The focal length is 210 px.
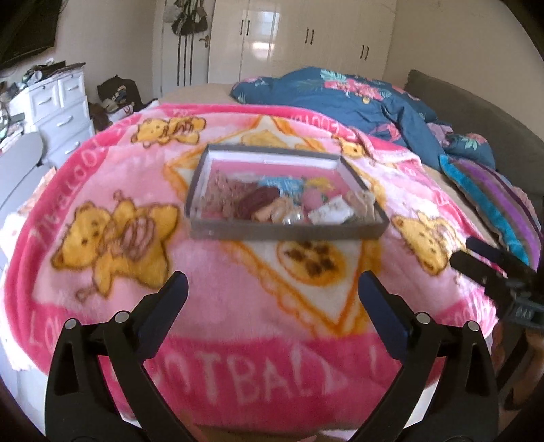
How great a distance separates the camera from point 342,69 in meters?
2.162

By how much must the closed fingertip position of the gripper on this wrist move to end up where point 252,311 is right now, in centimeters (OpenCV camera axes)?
(-2.0, 6.3, 7.0)

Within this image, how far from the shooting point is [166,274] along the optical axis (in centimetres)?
21.4

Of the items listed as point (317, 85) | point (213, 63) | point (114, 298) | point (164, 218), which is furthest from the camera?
point (213, 63)

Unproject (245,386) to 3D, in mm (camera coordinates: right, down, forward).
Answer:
(-23, 151, 140)

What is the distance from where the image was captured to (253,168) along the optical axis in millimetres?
417

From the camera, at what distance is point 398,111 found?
616 millimetres

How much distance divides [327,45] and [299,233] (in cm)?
282.3

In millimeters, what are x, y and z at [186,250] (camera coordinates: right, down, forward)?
(-110, 43, 249)

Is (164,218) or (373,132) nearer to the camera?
(164,218)

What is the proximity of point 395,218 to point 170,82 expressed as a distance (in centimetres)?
349.0

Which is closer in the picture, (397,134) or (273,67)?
(397,134)

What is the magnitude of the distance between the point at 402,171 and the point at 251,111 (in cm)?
52.5

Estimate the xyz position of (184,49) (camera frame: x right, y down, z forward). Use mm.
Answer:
(-1285, -2449, 2138)

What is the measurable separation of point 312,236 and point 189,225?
0.539 feet

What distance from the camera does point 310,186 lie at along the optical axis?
36.6cm

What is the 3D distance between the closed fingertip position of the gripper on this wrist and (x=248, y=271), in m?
0.116

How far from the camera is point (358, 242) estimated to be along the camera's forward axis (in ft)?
1.004

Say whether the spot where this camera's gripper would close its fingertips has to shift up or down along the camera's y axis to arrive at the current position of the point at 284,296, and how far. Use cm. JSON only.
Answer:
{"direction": "down", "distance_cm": 5.4}

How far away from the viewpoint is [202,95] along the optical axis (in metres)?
1.011

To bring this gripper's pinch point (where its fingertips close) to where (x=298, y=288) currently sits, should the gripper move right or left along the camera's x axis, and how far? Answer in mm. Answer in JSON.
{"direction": "right", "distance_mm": 30}

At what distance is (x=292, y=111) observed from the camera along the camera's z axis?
2.030ft

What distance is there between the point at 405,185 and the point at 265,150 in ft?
1.205

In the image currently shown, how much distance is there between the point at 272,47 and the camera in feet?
6.381

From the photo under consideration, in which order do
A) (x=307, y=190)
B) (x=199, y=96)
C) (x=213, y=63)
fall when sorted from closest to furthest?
(x=307, y=190), (x=199, y=96), (x=213, y=63)

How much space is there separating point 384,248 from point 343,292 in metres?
0.126
